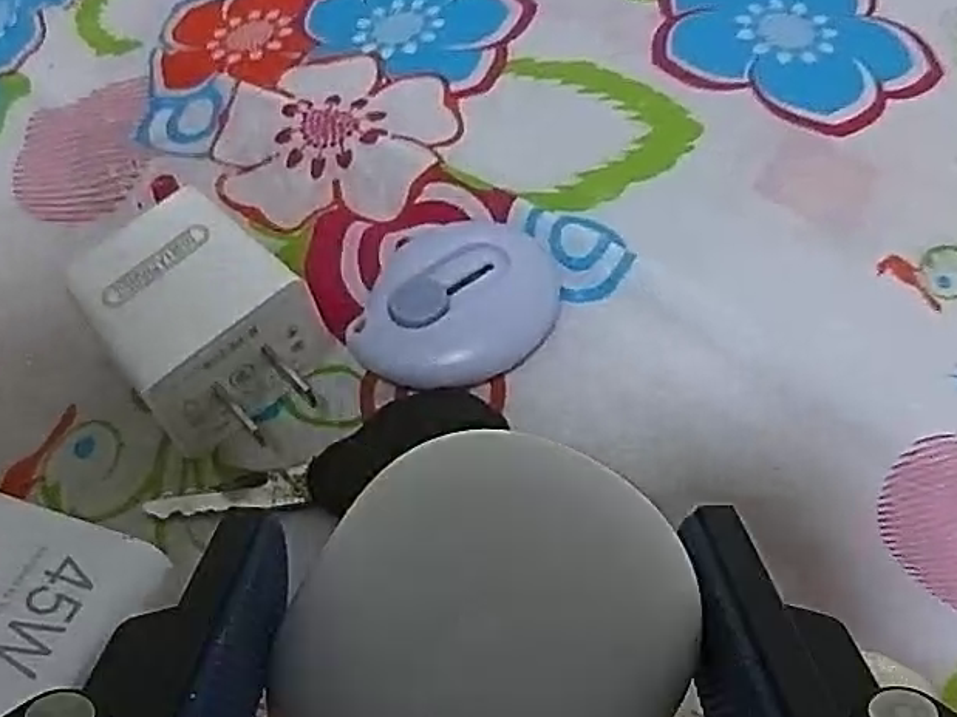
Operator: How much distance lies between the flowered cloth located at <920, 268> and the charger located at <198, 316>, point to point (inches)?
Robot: I get 6.0 in.
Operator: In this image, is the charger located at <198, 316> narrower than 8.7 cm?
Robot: yes
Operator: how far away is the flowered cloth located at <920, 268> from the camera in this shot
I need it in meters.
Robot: Approximately 0.193 m.
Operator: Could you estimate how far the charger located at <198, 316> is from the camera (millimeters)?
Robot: That's 180 mm.
